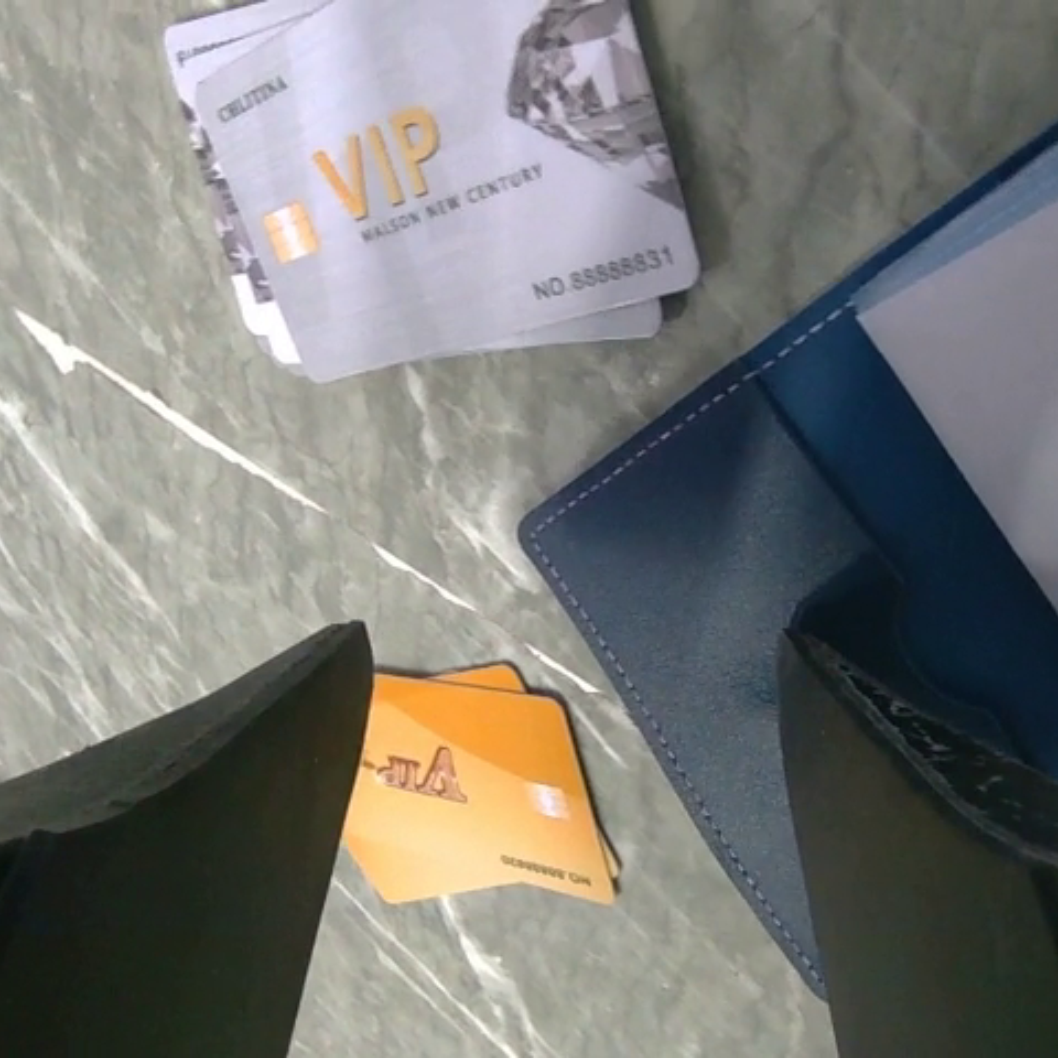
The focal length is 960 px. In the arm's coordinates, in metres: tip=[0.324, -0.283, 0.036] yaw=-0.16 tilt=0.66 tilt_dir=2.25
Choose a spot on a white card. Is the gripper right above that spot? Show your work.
White card: pixel (459, 221)
Going straight down, the gripper lands at: (636, 589)
Offset right in the image: about -0.030 m
Offset up in the image: about 0.060 m
Image right, in the arm's axes = (cos(yaw), sin(yaw)) = (cos(-0.16), sin(-0.16)) = (0.987, -0.159)
Image up, in the arm's axes = (-sin(yaw), cos(yaw)) = (0.159, 0.987)
Move = offset right * image right + offset up * image up = -0.030 * (0.987, -0.159) + 0.060 * (0.159, 0.987) = (-0.020, 0.064) m
Target = tip + move = (0.324, -0.283) + (-0.020, 0.064) = (0.304, -0.219) m
Length of the move = sqrt((-0.020)^2 + 0.064^2) = 0.067 m
Lined up (within 0.02 m)? 0.067 >= 0.02, so no
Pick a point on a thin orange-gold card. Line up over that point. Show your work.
Thin orange-gold card: pixel (472, 810)
Going straight down, the gripper lands at: (636, 589)
Offset right in the image: about -0.043 m
Offset up in the image: about -0.073 m
Image right, in the arm's axes = (cos(yaw), sin(yaw)) = (cos(-0.16), sin(-0.16)) = (0.987, -0.159)
Image up, in the arm's axes = (-sin(yaw), cos(yaw)) = (0.159, 0.987)
Move = offset right * image right + offset up * image up = -0.043 * (0.987, -0.159) + (-0.073) * (0.159, 0.987) = (-0.054, -0.065) m
Target = tip + move = (0.324, -0.283) + (-0.054, -0.065) = (0.270, -0.348) m
Length of the move = sqrt((-0.054)^2 + (-0.065)^2) = 0.085 m
Lined up to begin with (within 0.02 m)? 0.085 >= 0.02, so no
